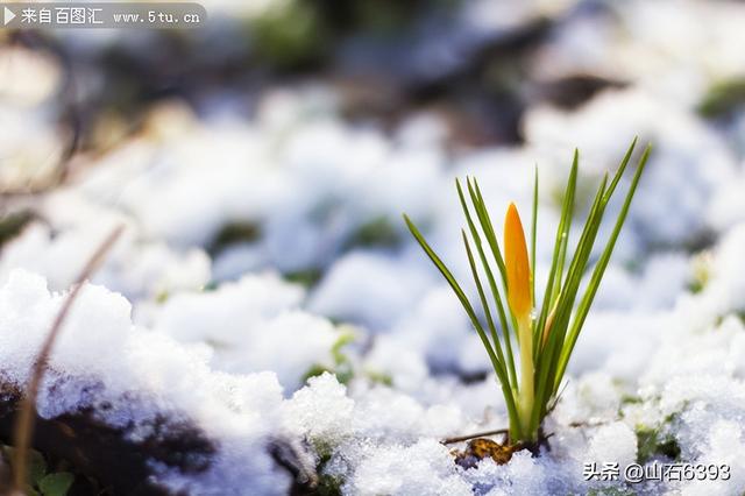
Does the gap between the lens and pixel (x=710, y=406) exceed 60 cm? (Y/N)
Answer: N
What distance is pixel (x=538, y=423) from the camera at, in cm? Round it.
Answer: 34 cm
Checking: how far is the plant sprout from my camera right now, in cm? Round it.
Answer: 32 cm
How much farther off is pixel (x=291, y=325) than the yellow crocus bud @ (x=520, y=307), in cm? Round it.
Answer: 7 cm
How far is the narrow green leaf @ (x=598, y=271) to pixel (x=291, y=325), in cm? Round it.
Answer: 12 cm
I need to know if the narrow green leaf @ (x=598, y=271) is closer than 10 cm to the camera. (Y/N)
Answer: N
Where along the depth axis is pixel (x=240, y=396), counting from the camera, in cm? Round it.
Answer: 33 cm
